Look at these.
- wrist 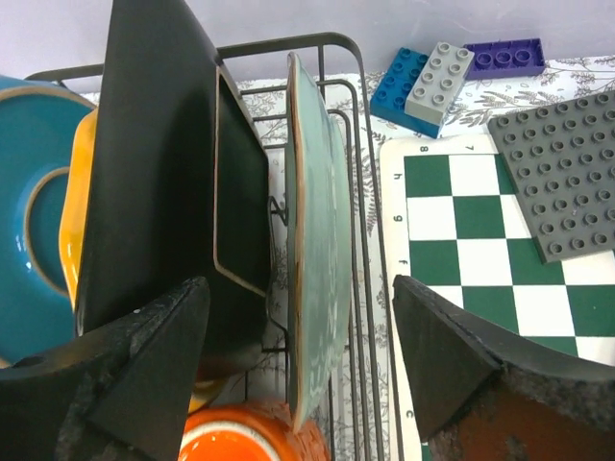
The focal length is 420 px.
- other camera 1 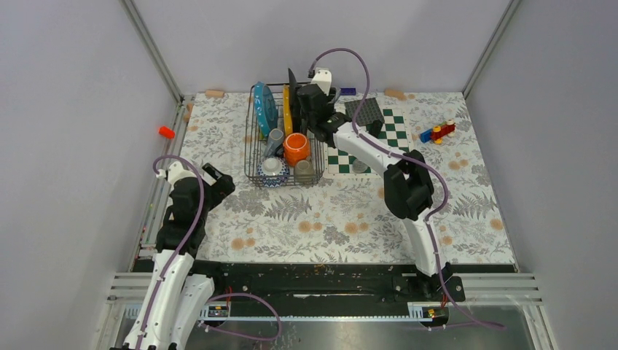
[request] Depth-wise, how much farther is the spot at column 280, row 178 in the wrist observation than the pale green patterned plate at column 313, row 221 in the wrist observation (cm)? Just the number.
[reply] 21.5
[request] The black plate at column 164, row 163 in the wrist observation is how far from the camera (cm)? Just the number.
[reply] 16.0
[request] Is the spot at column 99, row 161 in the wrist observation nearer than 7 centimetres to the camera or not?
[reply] No
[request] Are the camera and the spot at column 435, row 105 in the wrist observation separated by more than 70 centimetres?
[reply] No
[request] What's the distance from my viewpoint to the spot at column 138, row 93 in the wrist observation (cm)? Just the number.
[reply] 15.3
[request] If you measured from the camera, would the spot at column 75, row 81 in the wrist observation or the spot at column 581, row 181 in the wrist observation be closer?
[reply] spot at column 581, row 181 in the wrist observation
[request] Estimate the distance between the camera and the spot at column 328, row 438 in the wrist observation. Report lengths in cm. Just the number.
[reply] 29.4
